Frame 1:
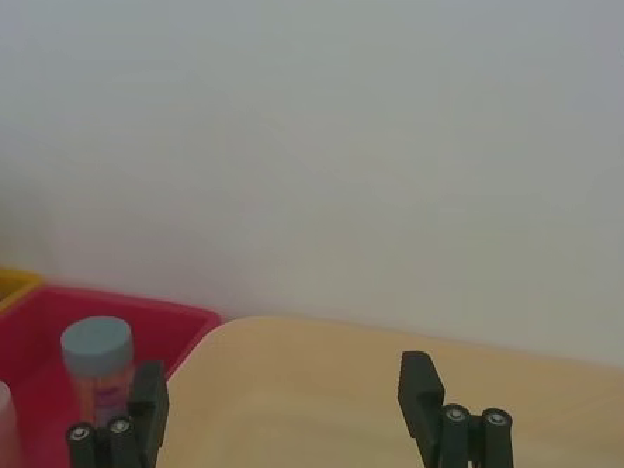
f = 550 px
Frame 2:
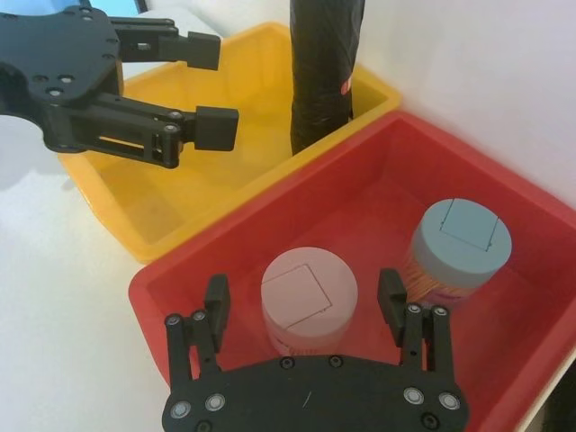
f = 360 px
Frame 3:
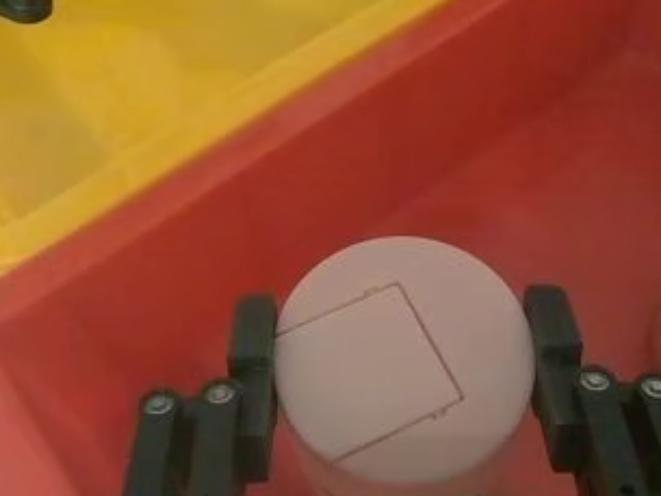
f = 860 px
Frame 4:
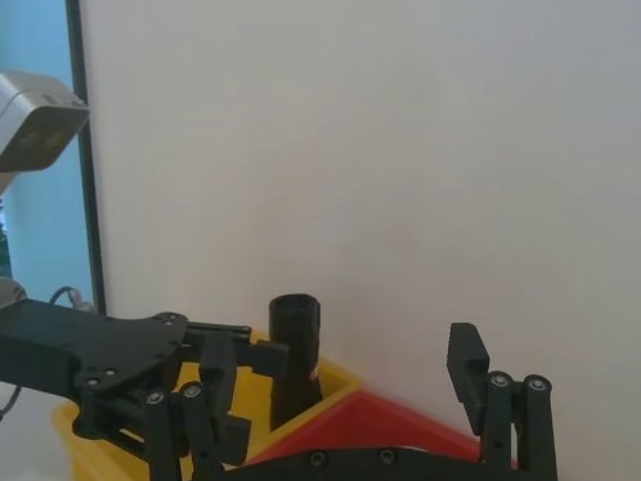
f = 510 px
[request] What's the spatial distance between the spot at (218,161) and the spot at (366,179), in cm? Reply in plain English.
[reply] They're about 23.1 centimeters apart.
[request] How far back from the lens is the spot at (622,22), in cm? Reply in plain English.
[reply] About 31.4 centimeters from the camera.
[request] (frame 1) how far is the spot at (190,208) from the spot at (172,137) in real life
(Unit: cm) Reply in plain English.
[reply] roughly 5.8 centimeters
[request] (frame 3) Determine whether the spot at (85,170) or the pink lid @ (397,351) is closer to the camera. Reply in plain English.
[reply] the pink lid @ (397,351)
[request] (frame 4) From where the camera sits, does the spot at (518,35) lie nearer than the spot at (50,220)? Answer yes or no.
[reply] yes
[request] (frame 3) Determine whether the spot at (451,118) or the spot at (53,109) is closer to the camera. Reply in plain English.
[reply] Looks like the spot at (451,118).
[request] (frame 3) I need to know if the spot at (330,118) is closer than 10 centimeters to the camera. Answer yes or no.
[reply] no
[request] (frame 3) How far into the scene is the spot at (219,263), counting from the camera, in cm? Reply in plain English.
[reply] About 22.3 centimeters from the camera.
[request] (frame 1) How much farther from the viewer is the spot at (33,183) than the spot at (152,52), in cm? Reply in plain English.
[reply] Around 7.4 centimeters deeper.
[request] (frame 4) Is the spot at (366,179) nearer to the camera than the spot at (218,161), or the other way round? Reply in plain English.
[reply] The spot at (366,179) is the nearer one.
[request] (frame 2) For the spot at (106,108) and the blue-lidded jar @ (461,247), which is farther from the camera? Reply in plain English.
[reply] Looks like the blue-lidded jar @ (461,247).
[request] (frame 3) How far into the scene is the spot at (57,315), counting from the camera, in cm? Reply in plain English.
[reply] Maybe 19.5 centimeters.
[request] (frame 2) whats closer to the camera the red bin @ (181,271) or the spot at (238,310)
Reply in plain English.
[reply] Going with the red bin @ (181,271).
